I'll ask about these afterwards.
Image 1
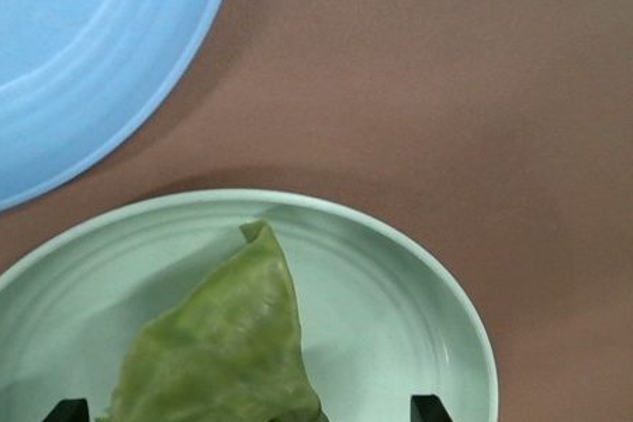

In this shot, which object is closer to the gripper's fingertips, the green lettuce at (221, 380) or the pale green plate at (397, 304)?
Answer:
The green lettuce
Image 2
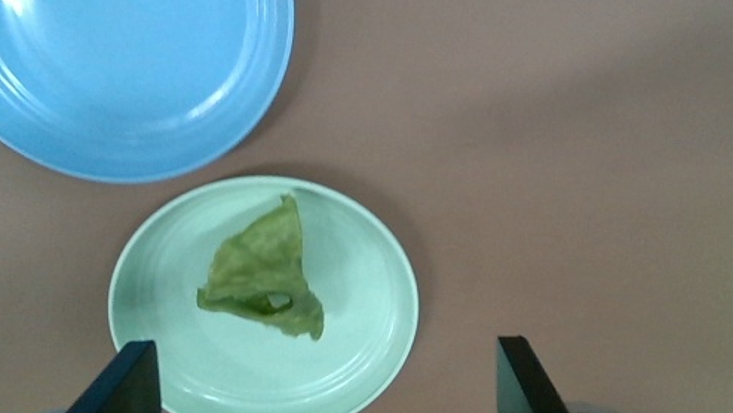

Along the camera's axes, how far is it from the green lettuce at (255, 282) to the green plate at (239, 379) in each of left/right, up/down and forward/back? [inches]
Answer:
Left 1.1 in; down 3.5 in; forward 3.2 in
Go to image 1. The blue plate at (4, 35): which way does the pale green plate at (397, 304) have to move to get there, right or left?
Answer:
Left
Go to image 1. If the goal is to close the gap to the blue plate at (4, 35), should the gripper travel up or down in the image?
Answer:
Up
